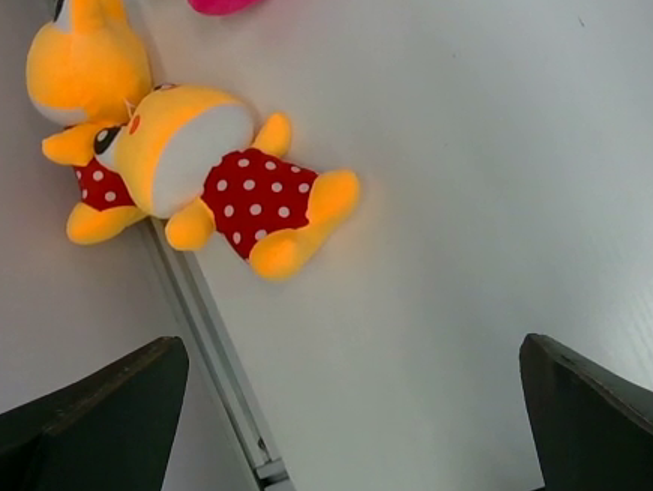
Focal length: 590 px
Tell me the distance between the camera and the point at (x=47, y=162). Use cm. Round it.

I'd estimate 53 centimeters.

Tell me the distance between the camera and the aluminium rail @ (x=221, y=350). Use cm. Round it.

I'd estimate 52 centimeters.

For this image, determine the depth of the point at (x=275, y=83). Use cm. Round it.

Somewhere near 48 centimeters.

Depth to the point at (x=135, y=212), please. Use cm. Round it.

Estimated at 50 centimeters.

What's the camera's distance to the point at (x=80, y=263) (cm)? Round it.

The camera is 51 centimeters from the point at (x=80, y=263).

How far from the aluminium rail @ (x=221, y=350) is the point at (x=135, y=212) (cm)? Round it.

Around 14 centimeters.

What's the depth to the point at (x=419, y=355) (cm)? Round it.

Depth: 43 centimeters.

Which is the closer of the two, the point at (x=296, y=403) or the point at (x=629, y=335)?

The point at (x=629, y=335) is the nearer one.

